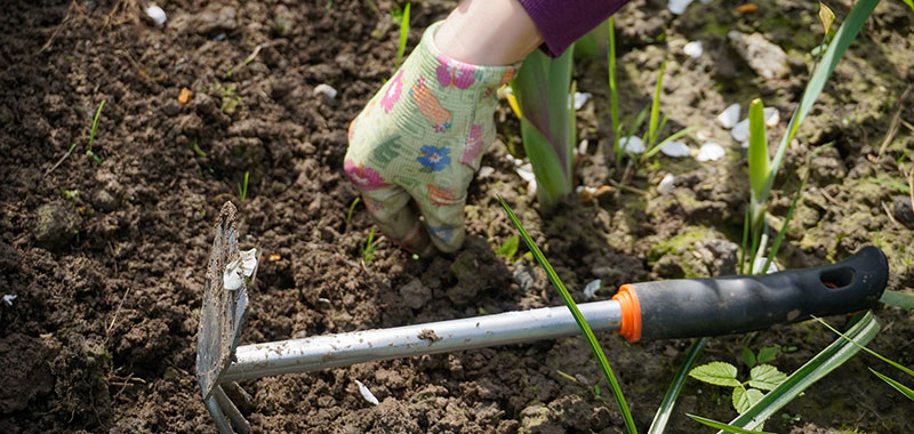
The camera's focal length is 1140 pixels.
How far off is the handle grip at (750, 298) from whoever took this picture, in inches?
22.7
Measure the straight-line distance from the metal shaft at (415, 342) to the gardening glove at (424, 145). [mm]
106
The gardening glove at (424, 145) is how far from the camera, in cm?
59.0
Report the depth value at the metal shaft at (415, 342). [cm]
54.8
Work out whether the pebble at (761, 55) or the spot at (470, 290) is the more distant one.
pebble at (761, 55)
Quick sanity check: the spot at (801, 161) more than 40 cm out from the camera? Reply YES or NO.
YES.
